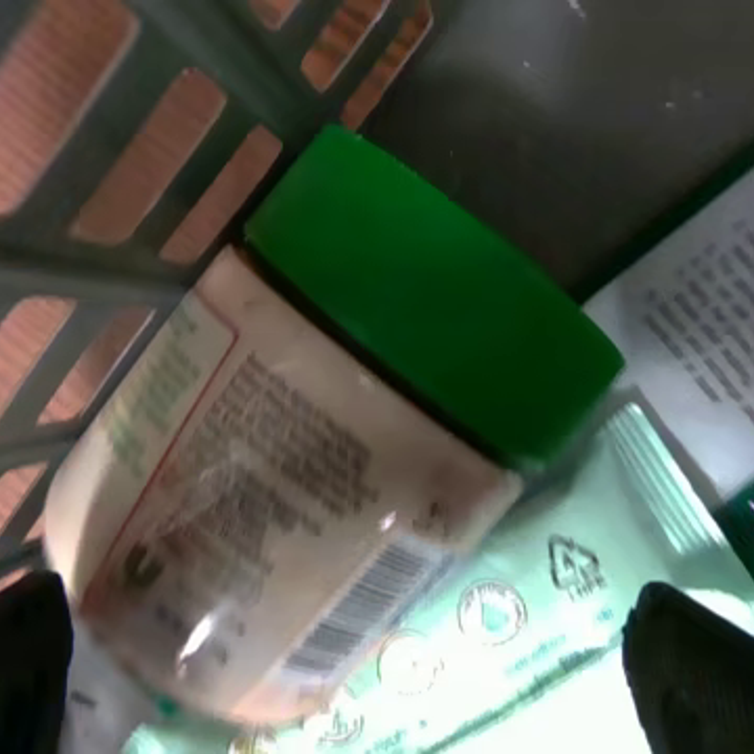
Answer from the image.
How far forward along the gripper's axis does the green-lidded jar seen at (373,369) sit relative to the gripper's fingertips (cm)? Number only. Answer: 1.4
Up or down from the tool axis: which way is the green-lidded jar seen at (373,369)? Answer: up
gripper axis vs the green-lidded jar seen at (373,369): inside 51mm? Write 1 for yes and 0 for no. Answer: 1
